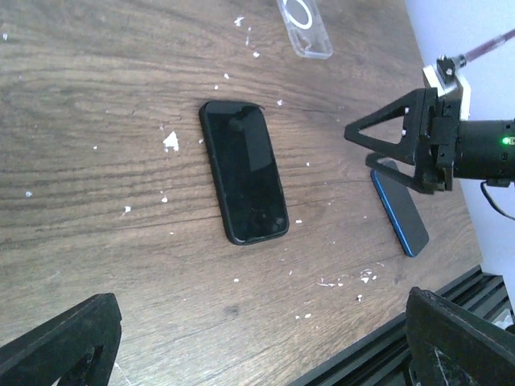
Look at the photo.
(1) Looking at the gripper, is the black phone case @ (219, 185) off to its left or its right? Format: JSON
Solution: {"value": "left"}
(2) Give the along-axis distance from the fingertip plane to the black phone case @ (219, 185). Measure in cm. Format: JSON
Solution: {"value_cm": 21.5}
